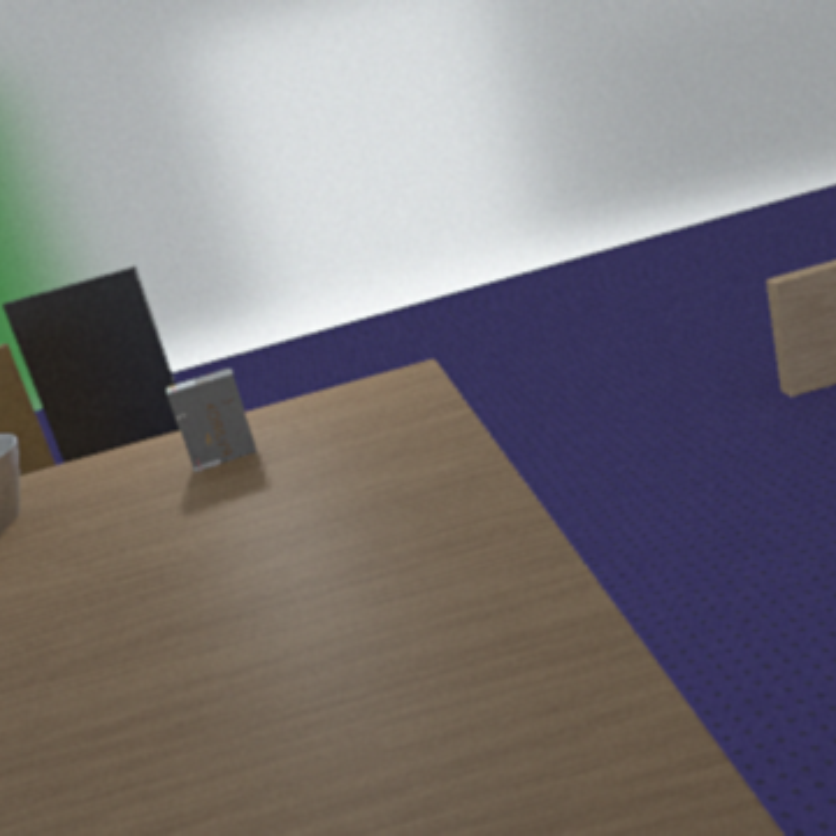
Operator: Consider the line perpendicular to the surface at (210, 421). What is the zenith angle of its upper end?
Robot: 90°
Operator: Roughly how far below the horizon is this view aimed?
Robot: 18°
